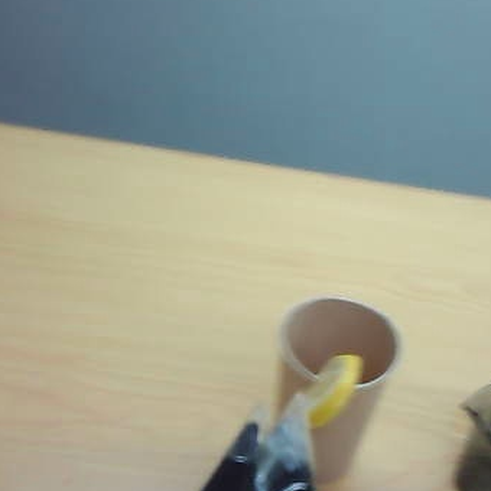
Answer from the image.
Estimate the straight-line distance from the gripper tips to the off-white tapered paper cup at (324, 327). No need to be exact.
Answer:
13 inches
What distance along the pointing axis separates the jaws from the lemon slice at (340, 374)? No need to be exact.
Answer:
7 inches
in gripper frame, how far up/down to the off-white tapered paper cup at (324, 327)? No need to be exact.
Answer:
down 8 inches
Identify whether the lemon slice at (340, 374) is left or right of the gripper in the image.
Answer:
right
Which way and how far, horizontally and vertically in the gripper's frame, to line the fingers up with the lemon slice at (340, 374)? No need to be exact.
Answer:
right 1 inch / down 7 inches
